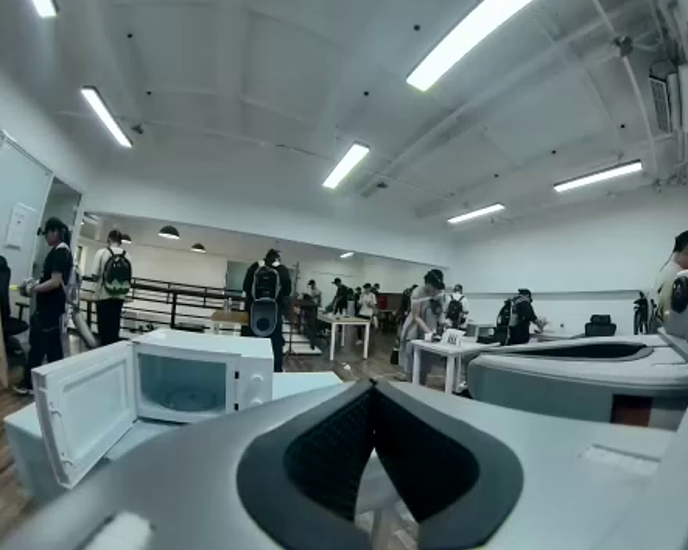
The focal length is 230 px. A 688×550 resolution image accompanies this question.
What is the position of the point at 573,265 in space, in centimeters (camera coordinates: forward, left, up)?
(315.7, -422.9, 13.7)

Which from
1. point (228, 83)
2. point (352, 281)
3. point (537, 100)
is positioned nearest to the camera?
point (537, 100)

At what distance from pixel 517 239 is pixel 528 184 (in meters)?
1.381

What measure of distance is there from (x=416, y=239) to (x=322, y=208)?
2395 mm

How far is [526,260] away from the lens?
399.6 centimetres

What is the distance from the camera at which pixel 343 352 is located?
462.7 centimetres

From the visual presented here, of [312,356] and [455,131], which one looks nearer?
[455,131]

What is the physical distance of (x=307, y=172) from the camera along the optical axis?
450.5 cm

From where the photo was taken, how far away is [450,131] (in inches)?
104.46

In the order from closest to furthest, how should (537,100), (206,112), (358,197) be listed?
(537,100) < (206,112) < (358,197)

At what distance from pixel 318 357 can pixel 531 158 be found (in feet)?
16.028

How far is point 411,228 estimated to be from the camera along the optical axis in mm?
5431

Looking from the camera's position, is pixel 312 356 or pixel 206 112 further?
pixel 312 356

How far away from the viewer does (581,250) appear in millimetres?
3038

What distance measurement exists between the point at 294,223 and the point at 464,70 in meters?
3.635

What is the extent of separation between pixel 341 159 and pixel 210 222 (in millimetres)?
2635

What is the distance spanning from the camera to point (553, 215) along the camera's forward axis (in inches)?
139.08

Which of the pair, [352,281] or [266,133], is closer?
[266,133]

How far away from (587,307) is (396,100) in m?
4.671

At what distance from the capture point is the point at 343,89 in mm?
2443

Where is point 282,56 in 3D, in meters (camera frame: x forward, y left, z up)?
(2.037, 0.768, 2.434)

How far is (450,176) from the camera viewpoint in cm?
365.7

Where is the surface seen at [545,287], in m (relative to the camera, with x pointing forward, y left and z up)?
(3.611, -3.914, -0.282)
